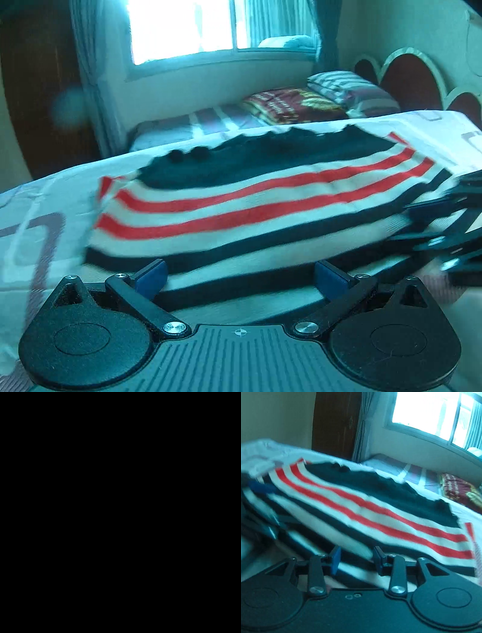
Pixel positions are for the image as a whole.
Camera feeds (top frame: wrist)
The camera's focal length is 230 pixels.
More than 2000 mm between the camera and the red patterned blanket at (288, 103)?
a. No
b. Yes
a
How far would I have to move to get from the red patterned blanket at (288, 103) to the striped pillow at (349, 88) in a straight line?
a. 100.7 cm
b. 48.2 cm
b
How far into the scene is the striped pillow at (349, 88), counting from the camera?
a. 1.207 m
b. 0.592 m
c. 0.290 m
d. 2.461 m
a
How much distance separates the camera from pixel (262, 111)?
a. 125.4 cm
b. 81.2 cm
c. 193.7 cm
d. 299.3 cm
a
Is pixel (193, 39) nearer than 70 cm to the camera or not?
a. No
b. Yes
a
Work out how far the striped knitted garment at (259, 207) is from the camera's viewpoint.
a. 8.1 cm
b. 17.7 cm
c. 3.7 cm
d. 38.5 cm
b
